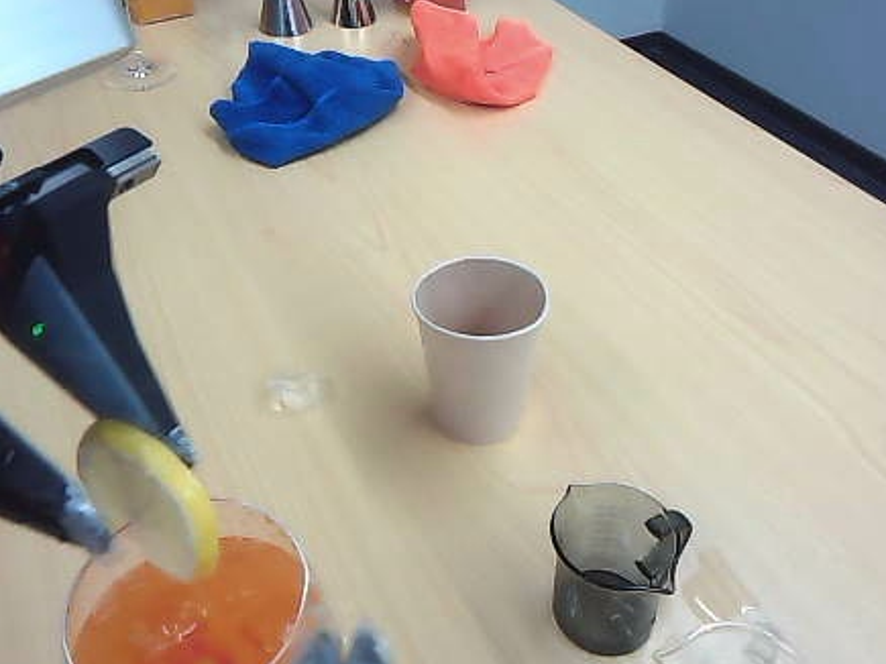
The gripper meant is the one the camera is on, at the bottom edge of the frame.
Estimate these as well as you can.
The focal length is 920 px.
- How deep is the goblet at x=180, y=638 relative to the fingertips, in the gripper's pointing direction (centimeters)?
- 10.7 centimeters
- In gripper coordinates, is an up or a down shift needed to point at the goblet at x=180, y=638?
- Down
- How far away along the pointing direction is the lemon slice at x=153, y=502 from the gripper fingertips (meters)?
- 0.120 meters
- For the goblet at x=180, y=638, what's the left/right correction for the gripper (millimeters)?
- Left 64 millimeters
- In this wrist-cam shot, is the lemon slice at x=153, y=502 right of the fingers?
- No
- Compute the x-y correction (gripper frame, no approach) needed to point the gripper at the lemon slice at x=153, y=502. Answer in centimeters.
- Left 6.9 centimeters and down 9.9 centimeters
